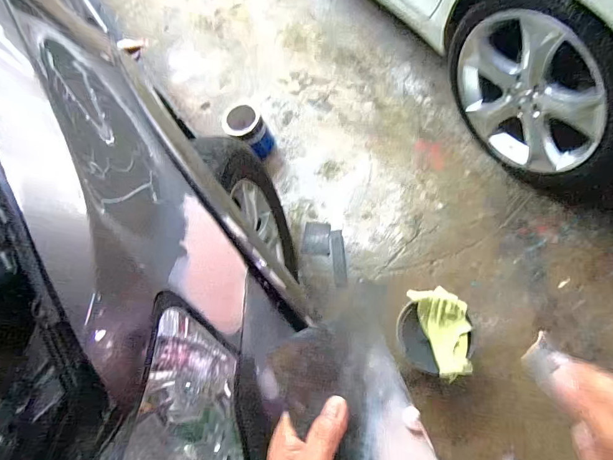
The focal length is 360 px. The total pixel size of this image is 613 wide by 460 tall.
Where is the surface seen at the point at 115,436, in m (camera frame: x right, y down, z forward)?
(-0.220, 0.238, 0.417)

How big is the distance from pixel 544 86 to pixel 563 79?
0.203 feet

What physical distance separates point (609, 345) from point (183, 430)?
4.507 feet

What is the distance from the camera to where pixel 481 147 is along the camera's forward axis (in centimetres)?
147.5

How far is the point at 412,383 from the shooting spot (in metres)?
1.19

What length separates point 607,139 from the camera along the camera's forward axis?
3.244 ft

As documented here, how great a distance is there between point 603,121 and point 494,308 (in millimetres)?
675

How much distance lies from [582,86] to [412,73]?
2.754 feet

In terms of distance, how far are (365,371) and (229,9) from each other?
2380 millimetres

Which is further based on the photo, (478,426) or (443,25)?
(443,25)

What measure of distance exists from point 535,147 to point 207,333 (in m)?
1.28

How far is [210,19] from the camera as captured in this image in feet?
7.08

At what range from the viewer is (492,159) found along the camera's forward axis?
4.706 feet

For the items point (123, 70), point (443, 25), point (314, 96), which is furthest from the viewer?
point (314, 96)

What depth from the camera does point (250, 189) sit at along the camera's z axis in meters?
1.13

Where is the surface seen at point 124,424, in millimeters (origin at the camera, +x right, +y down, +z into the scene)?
(-212, 227, 422)

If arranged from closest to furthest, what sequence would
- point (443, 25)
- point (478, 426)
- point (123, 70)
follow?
point (123, 70) < point (478, 426) < point (443, 25)

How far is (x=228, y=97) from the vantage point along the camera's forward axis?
183.3cm

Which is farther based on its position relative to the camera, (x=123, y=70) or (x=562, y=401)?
(x=123, y=70)

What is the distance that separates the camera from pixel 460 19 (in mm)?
1249

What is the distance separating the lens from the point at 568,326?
4.020 ft

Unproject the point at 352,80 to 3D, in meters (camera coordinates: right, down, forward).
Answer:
(0.227, -0.730, 1.770)

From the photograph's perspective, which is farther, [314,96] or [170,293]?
[314,96]
